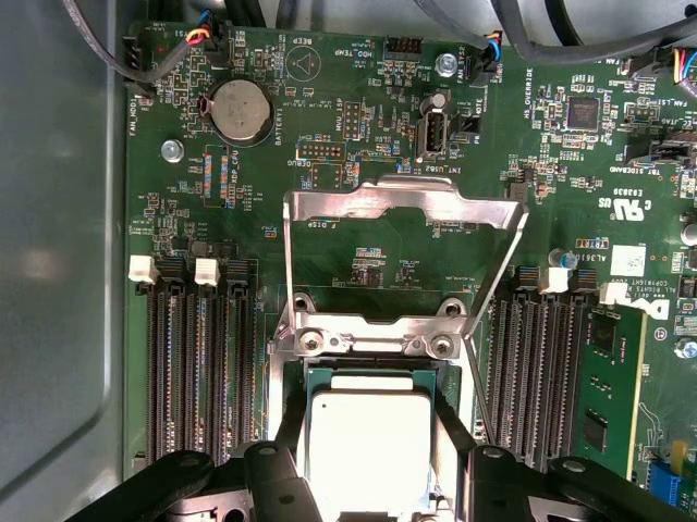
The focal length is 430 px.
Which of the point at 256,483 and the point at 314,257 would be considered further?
the point at 314,257

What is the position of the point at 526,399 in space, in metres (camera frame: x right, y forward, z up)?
(0.067, 0.160, -0.049)

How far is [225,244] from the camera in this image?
154 millimetres

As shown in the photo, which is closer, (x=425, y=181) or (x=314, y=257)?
(x=425, y=181)

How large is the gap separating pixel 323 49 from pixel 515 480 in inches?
5.64

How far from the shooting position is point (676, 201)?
16.1 centimetres

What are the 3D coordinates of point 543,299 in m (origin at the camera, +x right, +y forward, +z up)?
(0.071, 0.154, -0.011)

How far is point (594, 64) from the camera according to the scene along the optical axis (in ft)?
0.512

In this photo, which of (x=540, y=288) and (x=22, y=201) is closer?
(x=22, y=201)

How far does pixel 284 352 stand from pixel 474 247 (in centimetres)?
7.9

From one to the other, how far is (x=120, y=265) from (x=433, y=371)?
118mm

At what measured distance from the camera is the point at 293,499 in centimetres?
8.3

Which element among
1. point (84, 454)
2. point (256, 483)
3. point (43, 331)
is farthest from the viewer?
point (84, 454)

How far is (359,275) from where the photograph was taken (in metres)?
0.157

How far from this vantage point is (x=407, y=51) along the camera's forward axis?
0.486 ft

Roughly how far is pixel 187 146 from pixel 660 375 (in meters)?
0.198

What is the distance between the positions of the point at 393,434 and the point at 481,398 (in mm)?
37

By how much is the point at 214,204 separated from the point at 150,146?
0.098ft

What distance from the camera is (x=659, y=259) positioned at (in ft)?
0.534

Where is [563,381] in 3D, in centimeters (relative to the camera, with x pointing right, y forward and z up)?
(8.1, 15.9, -4.2)

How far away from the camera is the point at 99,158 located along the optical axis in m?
0.138

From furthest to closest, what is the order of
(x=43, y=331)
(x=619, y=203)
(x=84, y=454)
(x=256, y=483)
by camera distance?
(x=619, y=203) → (x=84, y=454) → (x=43, y=331) → (x=256, y=483)

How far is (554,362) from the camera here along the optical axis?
0.159 m
